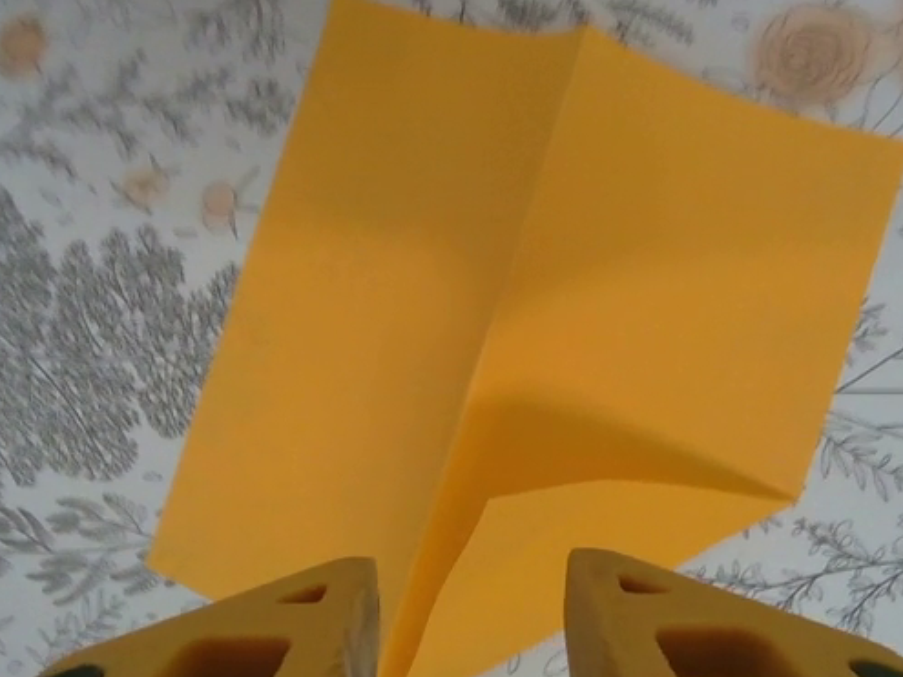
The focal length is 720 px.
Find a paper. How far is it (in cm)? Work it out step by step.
Pixel: (551, 285)
Edges: (237, 294), (801, 482)
Span in the image = √((801 − 237)² + (482 − 294)²) = 595 px
Real span ≈ 17.5 cm
Depth = focal length × real span ÷ span in the image = 720 × 17.5 ÷ 595 = 21.2 cm
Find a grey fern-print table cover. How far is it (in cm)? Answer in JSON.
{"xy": [70, 207], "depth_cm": 24.0}
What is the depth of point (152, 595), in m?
0.238
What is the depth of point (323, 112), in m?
0.220
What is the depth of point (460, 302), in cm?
21.3
